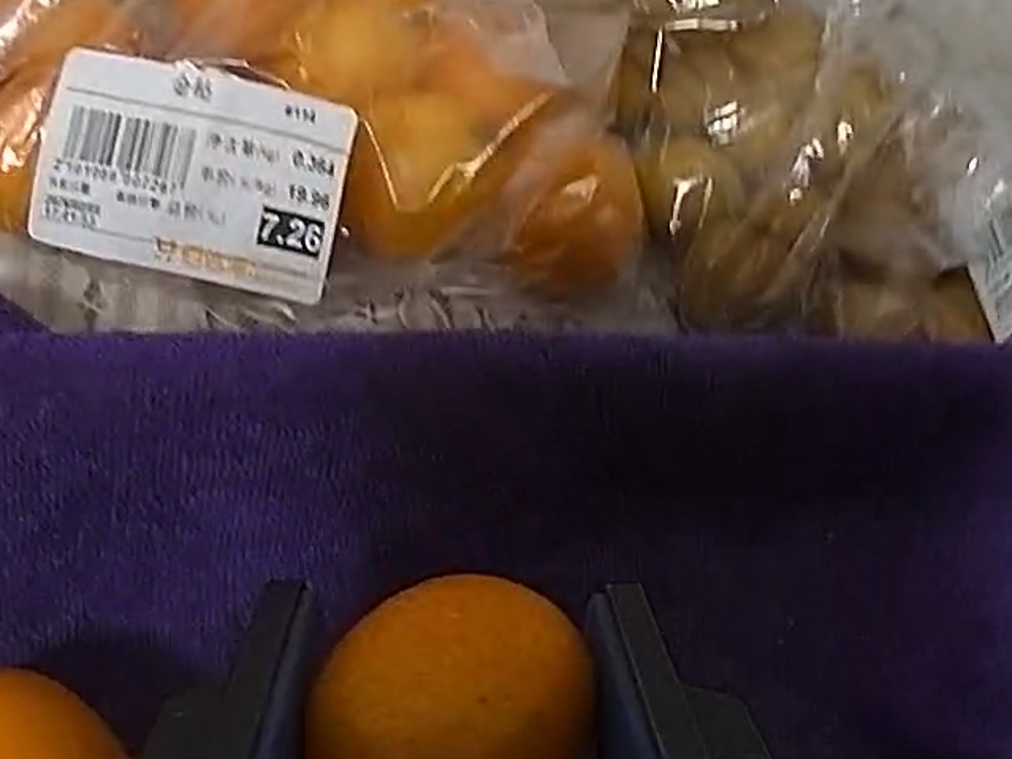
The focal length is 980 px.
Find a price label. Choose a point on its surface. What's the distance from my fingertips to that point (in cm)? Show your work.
Where the fingertips would meet: at (450, 616), depth ≈ 13.1 cm
Price label: at (181, 89), depth ≈ 16.3 cm
Ahead = object depth - fingertip depth = 16.3 - 13.1 = 3.2 cm
Right of the fingertips ≈ -4.8 cm
Down from the fingertips ≈ -8.3 cm
Total distance = √(ahead² + right² + down²) = √(3.2² + (-4.8)² + (-8.3)²) = 10.1 cm
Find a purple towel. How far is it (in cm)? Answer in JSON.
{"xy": [626, 468], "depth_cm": 15.5}
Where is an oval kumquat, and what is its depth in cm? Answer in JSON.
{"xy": [447, 715], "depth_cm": 9.9}
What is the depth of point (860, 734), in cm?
15.6
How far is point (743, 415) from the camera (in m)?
0.155
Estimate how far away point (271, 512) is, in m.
0.141
